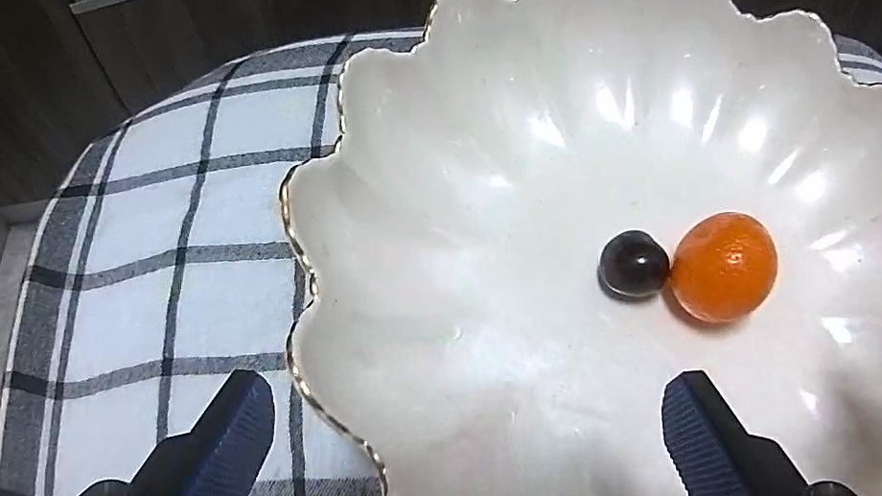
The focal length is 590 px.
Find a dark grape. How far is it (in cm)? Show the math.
Position in the image: (634, 268)
Edges: (625, 301), (642, 231)
Size in the image = sqrt((642 - 625)^2 + (301 - 231)^2) = 72 px
Real size: about 2.8 cm
Depth = focal length * real size / size in the image = 590 * 2.8 / 72 = 22.9 cm
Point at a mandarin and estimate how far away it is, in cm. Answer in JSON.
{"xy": [725, 268], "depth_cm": 20.3}
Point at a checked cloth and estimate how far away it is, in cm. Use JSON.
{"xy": [140, 241], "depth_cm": 25.4}
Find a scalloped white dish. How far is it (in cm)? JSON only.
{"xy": [715, 30], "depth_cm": 26.1}
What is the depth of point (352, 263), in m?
0.206
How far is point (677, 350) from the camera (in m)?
0.223
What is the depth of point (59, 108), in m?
0.608
